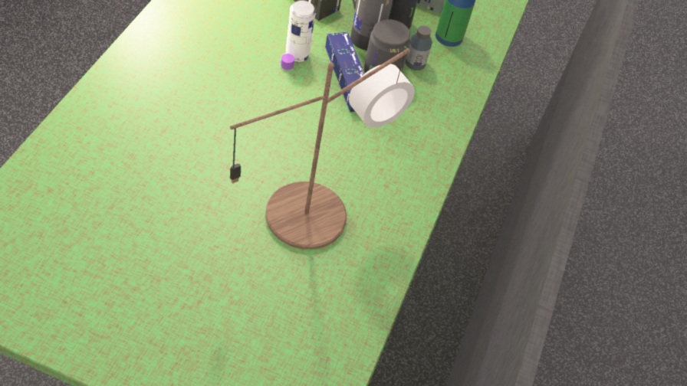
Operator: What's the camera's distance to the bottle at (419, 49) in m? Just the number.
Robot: 1.82
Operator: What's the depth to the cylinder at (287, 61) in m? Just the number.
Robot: 1.80
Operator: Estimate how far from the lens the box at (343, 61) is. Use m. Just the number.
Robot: 1.80
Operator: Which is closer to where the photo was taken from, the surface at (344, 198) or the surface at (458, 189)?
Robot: surface at (344, 198)
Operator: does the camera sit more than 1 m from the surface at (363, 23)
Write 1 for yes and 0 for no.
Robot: 1
